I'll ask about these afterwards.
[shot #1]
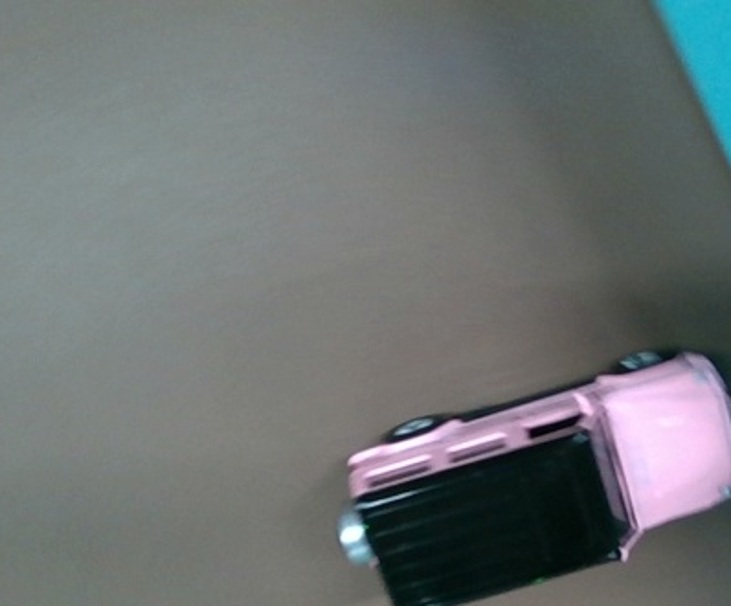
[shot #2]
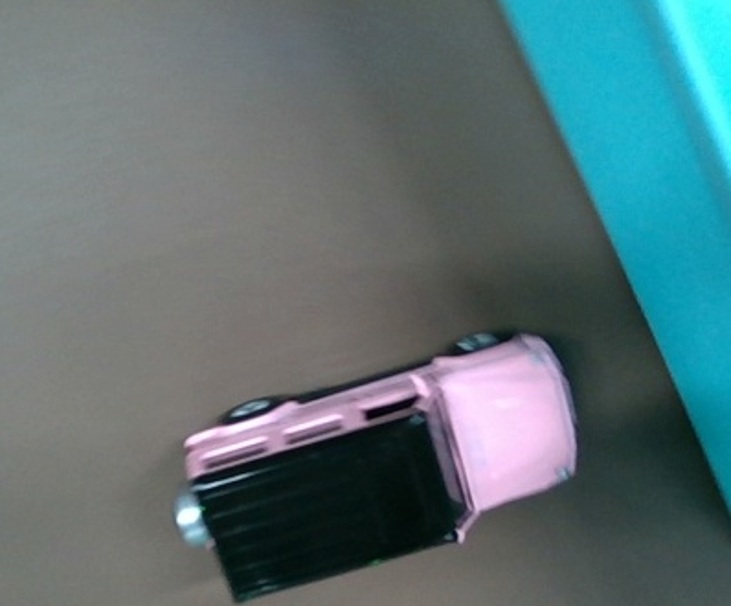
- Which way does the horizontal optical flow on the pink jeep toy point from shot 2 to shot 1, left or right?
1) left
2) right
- 2) right
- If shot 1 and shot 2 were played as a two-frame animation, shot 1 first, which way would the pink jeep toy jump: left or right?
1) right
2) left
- 2) left
